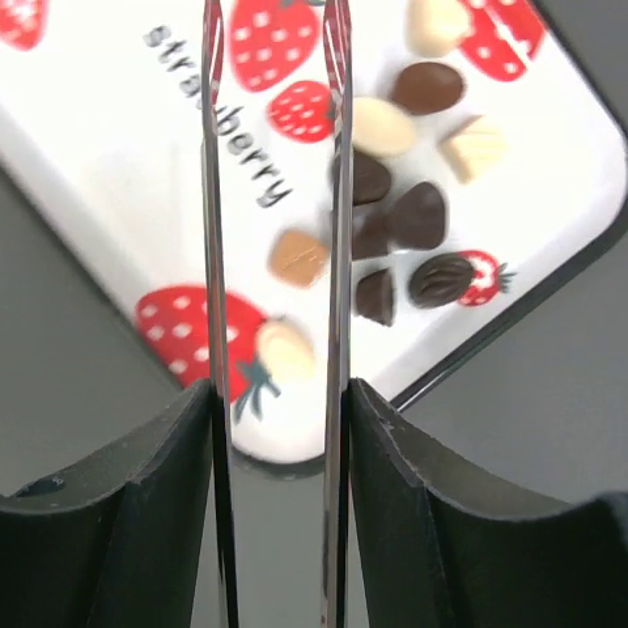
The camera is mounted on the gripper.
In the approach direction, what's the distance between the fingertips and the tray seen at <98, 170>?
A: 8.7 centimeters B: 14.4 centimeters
B
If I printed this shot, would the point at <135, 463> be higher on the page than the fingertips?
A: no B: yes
A
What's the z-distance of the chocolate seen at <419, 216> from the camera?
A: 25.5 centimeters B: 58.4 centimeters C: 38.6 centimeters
A
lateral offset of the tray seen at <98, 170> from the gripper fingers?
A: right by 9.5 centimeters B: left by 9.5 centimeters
B
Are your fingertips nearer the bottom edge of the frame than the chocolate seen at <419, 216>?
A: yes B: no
A
